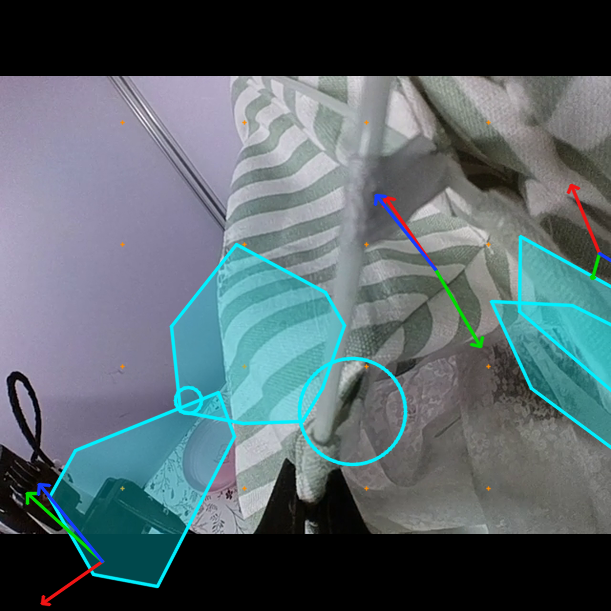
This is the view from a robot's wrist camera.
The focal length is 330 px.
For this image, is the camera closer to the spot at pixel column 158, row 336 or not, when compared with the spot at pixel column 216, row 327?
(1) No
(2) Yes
(2) Yes
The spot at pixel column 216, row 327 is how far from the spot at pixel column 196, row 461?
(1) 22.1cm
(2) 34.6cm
(2) 34.6cm
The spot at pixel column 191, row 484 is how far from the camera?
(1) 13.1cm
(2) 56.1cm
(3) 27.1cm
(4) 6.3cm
(2) 56.1cm
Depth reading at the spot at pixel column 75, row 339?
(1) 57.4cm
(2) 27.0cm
(1) 57.4cm
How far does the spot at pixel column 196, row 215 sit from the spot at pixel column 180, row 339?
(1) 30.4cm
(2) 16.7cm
(1) 30.4cm
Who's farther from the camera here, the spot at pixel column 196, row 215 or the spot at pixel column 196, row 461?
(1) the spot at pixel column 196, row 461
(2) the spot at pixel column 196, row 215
(2) the spot at pixel column 196, row 215
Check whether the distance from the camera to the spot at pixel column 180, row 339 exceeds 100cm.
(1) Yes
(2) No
(2) No
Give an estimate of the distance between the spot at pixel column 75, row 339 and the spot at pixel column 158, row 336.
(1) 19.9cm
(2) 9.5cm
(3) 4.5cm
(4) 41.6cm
(1) 19.9cm
